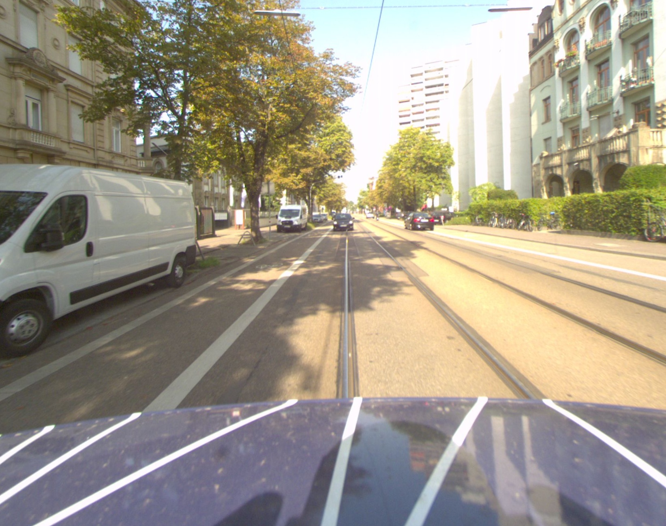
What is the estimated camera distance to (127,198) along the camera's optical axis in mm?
6832

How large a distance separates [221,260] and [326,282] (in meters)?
6.91

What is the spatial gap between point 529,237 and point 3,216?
19665 millimetres

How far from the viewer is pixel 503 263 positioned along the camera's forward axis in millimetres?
10769

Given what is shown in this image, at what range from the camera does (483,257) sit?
1191 centimetres

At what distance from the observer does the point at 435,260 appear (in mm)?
11742

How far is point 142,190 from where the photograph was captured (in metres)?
7.30

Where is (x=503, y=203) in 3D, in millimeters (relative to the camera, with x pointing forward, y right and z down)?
(25499, 12401, -4318)

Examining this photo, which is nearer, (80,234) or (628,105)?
(80,234)

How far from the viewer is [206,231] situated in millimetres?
24312

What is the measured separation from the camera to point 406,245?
1636 centimetres

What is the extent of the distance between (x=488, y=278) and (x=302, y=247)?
35.7ft

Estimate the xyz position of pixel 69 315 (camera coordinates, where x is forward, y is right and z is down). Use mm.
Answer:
(5574, -3627, 684)

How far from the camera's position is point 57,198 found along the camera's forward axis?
5.31 m

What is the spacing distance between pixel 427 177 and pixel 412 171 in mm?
4164

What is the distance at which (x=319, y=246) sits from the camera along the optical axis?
1781 centimetres

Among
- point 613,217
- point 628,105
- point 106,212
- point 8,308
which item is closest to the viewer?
point 8,308

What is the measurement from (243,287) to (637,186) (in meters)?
16.1

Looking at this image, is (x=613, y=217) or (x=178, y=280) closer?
(x=178, y=280)

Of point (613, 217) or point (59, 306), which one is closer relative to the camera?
point (59, 306)

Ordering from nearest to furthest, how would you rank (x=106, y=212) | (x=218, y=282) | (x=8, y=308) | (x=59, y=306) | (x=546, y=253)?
(x=8, y=308)
(x=59, y=306)
(x=106, y=212)
(x=218, y=282)
(x=546, y=253)

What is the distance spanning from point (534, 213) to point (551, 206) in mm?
1103

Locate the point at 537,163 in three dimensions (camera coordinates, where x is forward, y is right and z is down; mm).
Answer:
(30858, 18383, -8808)
